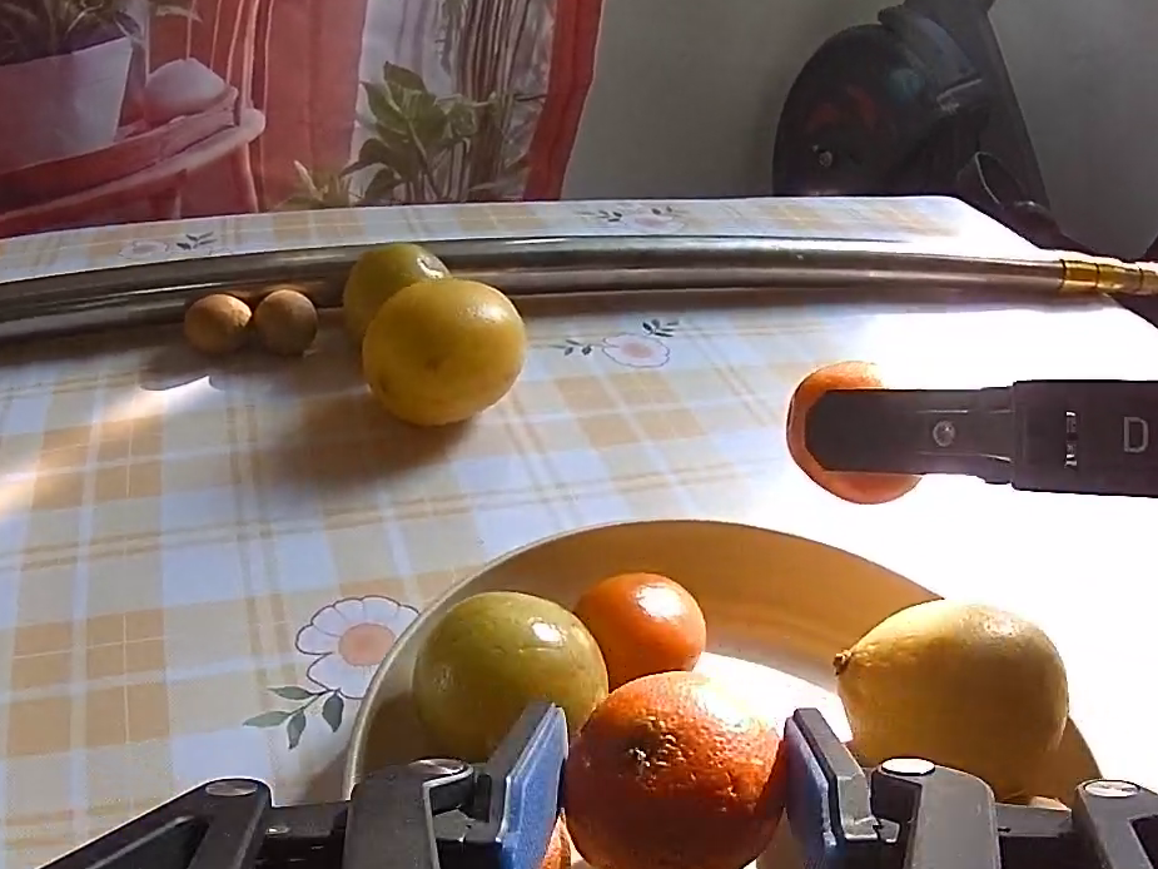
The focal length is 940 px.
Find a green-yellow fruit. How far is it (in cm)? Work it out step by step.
Location: (501, 653)
Edge pixels: (413, 695), (596, 645)
Apparent size = √((596 − 413)² + (695 − 645)²) = 190 px
Actual size ≈ 4.4 cm
Distance = focal length × actual size ÷ apparent size = 940 × 4.4 ÷ 190 = 21.8 cm
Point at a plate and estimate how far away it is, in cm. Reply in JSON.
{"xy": [786, 602], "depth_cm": 29.1}
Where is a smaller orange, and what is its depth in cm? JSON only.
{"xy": [647, 625], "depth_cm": 24.0}
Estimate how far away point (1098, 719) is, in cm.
29.0
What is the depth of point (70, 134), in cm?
55.4
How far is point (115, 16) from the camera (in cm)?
53.6
